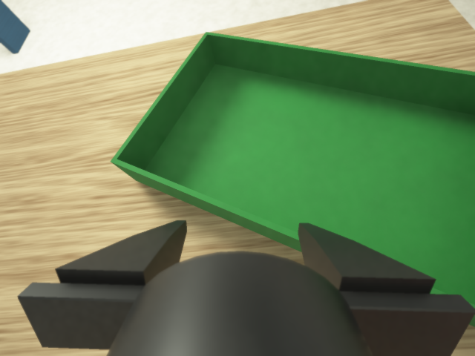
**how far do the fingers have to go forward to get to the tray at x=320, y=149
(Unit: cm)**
11.7 cm

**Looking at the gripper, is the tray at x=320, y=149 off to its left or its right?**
right

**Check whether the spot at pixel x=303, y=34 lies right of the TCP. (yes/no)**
yes

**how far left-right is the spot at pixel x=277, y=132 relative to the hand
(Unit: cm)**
right 3.6 cm

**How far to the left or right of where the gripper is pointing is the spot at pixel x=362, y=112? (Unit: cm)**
right 12.4 cm

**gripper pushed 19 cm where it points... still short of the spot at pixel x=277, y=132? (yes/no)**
no

